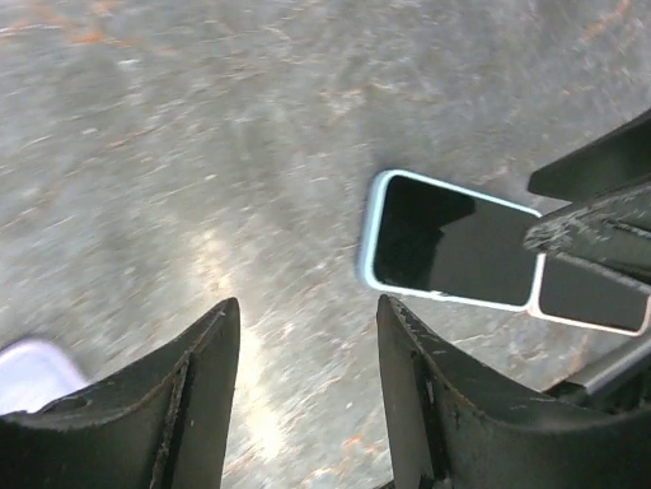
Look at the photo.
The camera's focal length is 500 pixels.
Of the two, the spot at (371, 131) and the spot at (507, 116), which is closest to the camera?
spot at (371, 131)

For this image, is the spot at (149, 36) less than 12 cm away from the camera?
no

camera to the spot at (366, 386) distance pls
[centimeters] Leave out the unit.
31.8

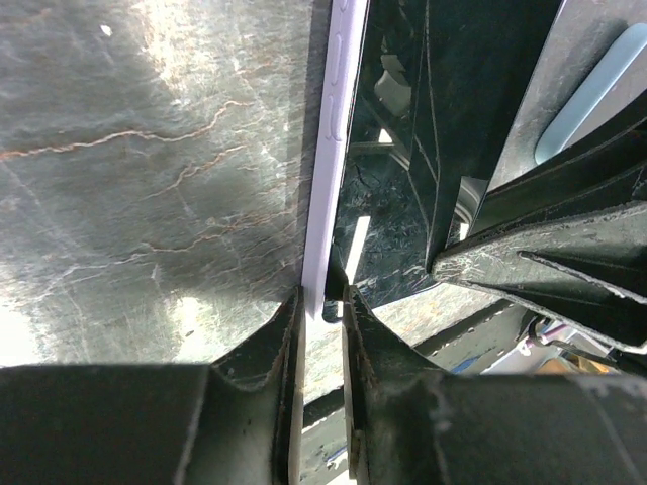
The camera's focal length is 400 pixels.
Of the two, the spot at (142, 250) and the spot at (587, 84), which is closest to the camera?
spot at (142, 250)

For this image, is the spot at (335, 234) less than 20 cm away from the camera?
yes

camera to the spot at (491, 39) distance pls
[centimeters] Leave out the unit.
12.2

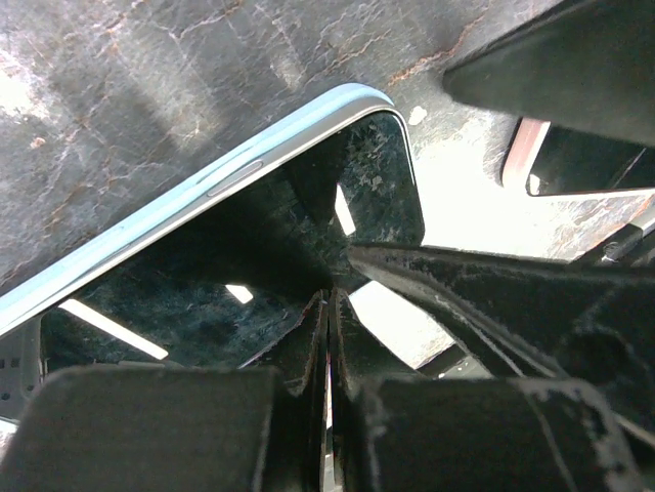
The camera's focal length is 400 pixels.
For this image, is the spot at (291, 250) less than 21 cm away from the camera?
yes

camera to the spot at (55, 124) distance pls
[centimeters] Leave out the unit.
9.6

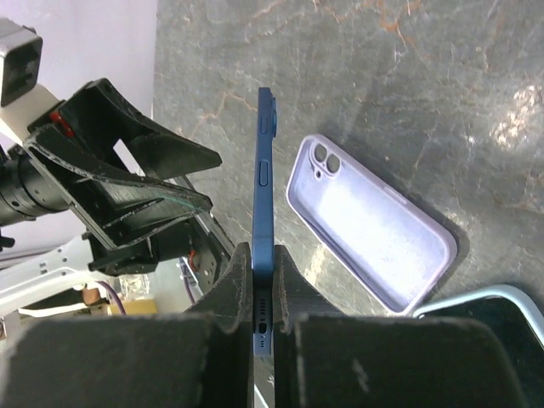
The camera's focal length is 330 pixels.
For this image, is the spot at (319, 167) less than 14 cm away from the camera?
no

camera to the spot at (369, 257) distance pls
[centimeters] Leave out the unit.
26.3

